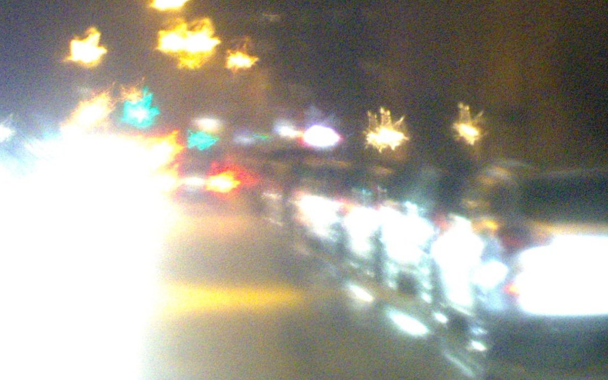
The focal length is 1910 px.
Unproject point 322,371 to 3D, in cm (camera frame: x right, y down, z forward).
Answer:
(13, 130, 1374)

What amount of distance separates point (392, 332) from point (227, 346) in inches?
82.8

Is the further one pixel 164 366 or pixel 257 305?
pixel 257 305

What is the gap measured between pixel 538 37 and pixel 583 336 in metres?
51.3

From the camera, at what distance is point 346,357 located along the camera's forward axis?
1498 cm

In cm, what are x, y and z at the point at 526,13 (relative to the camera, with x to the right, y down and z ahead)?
(779, -613, 6729)

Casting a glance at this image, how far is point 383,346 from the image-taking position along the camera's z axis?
15436 mm

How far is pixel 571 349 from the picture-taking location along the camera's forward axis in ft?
44.7

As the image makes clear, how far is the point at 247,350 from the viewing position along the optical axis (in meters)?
15.6

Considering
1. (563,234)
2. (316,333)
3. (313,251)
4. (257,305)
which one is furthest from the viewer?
(313,251)

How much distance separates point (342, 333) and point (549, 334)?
313 centimetres

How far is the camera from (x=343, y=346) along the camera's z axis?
1567cm

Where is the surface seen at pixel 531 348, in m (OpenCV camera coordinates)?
(1.61, 1.12, 13.66)

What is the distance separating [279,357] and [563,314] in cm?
230

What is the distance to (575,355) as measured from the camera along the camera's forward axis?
44.7 ft

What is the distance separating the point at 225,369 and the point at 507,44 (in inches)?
2482

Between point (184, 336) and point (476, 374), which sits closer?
point (476, 374)

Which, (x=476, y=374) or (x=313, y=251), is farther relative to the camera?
(x=313, y=251)

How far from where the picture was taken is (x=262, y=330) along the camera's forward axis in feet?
55.1

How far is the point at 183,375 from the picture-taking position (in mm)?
13235

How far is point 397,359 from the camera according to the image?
14.5 meters

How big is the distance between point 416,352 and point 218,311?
449 cm

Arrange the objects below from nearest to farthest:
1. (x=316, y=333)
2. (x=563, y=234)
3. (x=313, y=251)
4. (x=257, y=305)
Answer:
(x=563, y=234) → (x=316, y=333) → (x=257, y=305) → (x=313, y=251)
